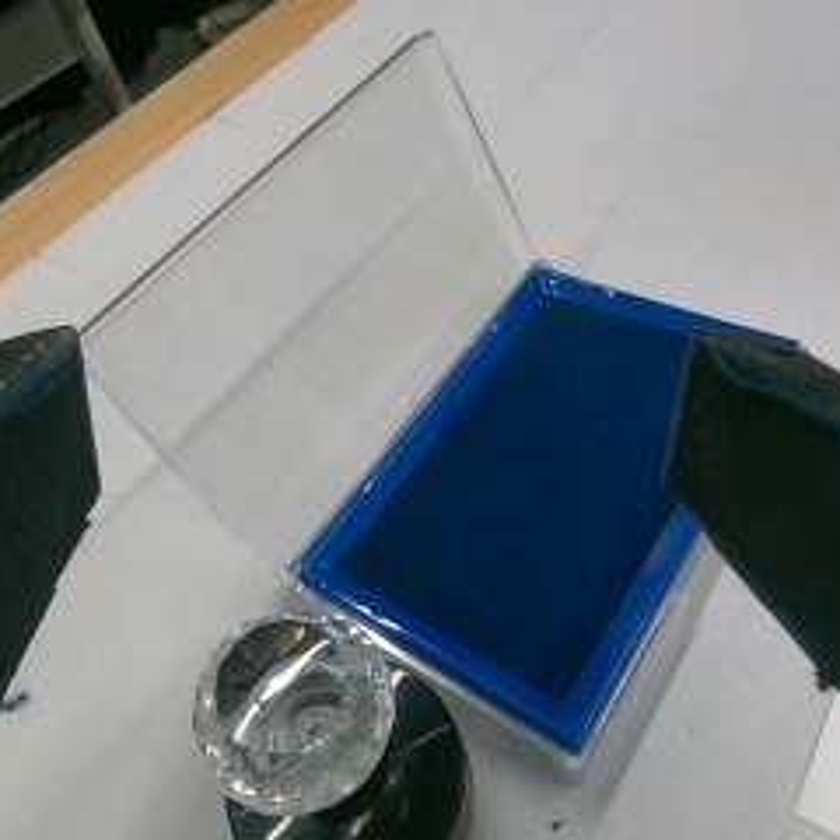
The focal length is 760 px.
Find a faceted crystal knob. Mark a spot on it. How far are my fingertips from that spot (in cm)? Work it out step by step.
Where the fingertips would meet: at (377, 388), depth ~ 10.8 cm
Faceted crystal knob: at (295, 694), depth ~ 12.6 cm
Forward = object depth - fingertip depth = 12.6 - 10.8 = 1.8 cm
Right of the fingertips ~ -1.3 cm
Down from the fingertips ~ 5.0 cm
Distance = sqrt(forward**2 + right**2 + down**2) = sqrt(1.8**2 + (-1.3)**2 + 5.0**2) = 5.5 cm
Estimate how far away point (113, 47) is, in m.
1.891
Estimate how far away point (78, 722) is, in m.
0.206
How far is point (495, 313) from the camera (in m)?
0.244
